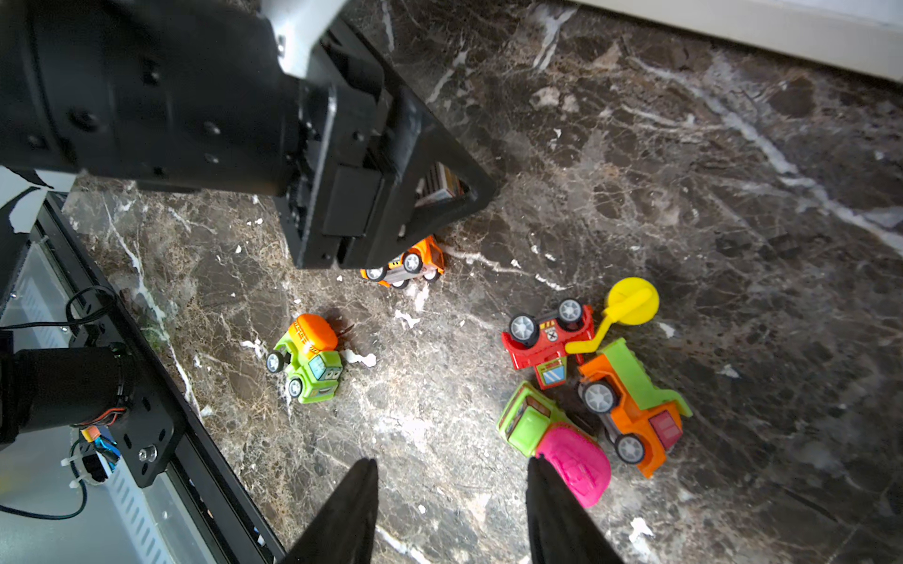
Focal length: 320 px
<question>Is the pink-and-green truck seen at (552, 439) less than 2 inches from where the fingers end?</question>
<answer>No.</answer>
